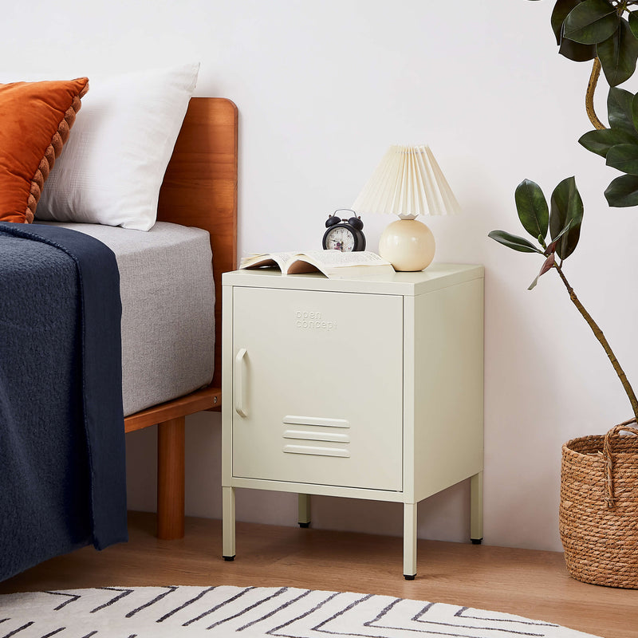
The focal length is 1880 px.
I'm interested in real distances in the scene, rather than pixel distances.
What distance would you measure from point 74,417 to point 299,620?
1.79 feet

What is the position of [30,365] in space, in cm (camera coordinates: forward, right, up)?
(320, -49, -8)

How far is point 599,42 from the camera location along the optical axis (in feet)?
10.0

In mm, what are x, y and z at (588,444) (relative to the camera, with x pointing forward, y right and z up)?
(3851, 552, -257)

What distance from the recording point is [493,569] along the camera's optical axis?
3.87 metres

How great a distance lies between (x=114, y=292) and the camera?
11.5 feet

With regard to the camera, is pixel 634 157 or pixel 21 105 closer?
pixel 634 157

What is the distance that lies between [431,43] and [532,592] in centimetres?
125

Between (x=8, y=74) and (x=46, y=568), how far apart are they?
1334 millimetres

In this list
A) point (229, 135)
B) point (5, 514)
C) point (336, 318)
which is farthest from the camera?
point (229, 135)

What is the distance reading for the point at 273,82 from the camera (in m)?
4.36

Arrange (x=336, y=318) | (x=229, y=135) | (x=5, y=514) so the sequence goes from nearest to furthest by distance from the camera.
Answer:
(x=5, y=514)
(x=336, y=318)
(x=229, y=135)

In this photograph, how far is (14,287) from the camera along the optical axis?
10.2 feet

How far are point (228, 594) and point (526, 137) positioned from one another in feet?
3.97

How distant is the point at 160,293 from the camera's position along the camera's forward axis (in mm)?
3939

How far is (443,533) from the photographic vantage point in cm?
427

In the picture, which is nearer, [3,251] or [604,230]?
[3,251]

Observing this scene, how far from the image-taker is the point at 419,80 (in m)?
4.15

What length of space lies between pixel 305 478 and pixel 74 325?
26.1 inches

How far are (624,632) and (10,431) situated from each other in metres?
1.09

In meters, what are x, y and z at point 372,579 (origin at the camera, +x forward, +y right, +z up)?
(3.75, 0.11, -0.52)

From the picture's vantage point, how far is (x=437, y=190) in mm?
3858

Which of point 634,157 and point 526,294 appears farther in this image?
point 526,294
